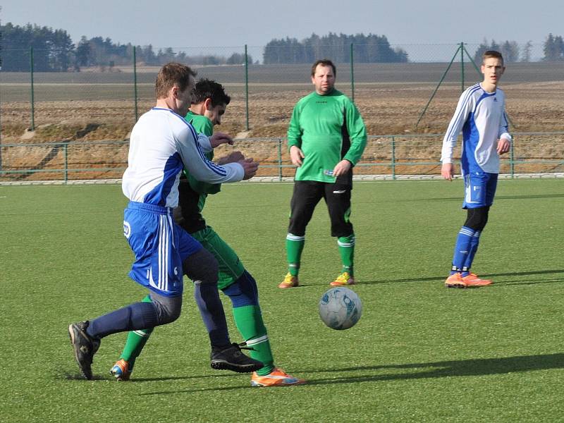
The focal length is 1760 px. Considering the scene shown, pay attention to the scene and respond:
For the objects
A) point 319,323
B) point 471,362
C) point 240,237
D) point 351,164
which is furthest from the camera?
point 240,237

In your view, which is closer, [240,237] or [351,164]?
[351,164]

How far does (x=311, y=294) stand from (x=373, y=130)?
1915 inches

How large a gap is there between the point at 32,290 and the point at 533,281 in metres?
4.54

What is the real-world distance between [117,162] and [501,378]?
1963 inches

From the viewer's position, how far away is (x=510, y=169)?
170 ft

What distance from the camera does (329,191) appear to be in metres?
15.9

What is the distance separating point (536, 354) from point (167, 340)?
268cm

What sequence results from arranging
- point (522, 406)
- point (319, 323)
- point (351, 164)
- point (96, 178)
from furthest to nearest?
point (96, 178)
point (351, 164)
point (319, 323)
point (522, 406)

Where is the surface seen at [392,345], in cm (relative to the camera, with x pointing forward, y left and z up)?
(1135, -71, -86)

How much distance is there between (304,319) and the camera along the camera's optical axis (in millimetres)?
13086

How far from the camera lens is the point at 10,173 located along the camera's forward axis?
57.2 meters

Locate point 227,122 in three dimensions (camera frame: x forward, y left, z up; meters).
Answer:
(65.94, 2.04, 3.34)

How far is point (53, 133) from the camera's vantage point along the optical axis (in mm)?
63937

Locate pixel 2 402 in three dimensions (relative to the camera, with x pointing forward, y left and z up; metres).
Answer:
(9.12, 1.45, -0.99)

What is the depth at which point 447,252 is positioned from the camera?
66.0 feet

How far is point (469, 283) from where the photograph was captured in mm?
15625

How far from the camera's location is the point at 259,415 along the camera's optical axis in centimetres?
852

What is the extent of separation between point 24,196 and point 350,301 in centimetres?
3109

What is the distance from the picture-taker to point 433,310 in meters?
13.5

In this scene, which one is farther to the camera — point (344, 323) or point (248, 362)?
point (344, 323)

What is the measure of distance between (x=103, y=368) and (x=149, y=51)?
5859cm

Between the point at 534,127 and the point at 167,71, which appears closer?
the point at 167,71
